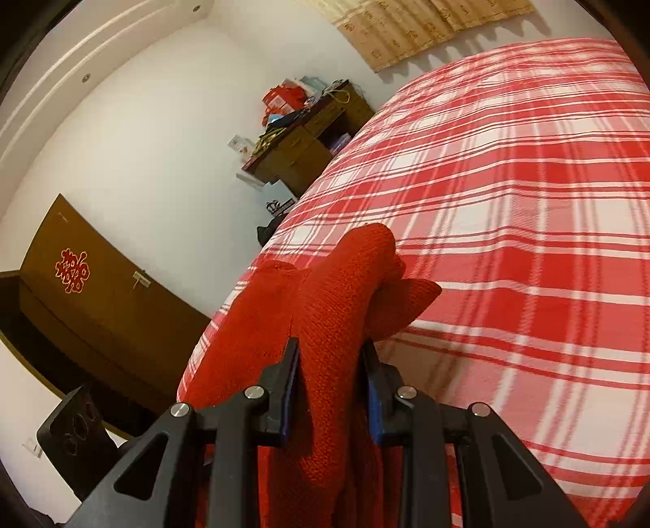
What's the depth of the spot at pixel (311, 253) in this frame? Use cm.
41 centimetres
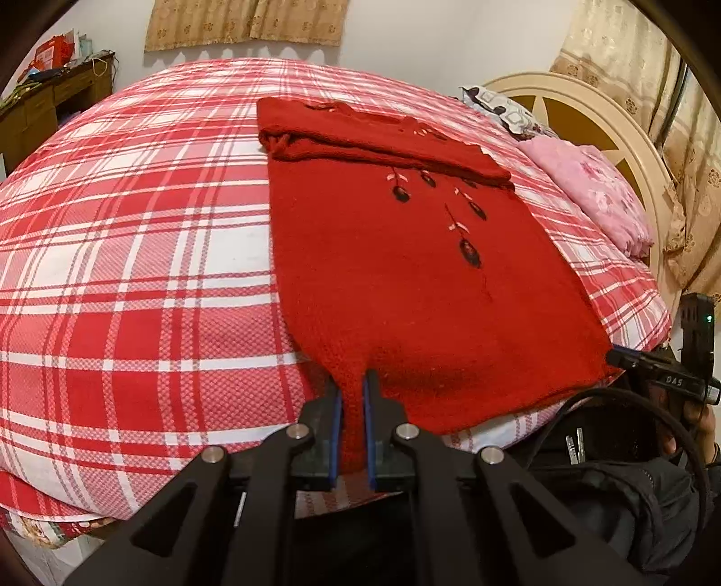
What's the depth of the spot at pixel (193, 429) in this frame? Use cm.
11 centimetres
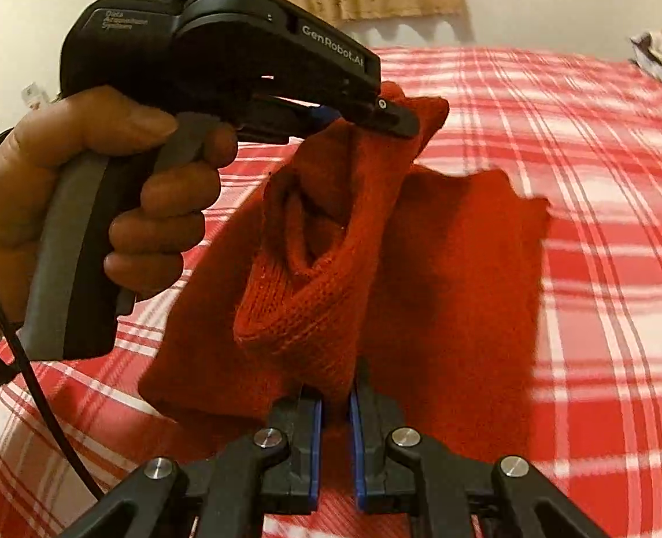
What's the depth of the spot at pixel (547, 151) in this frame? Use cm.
33 centimetres
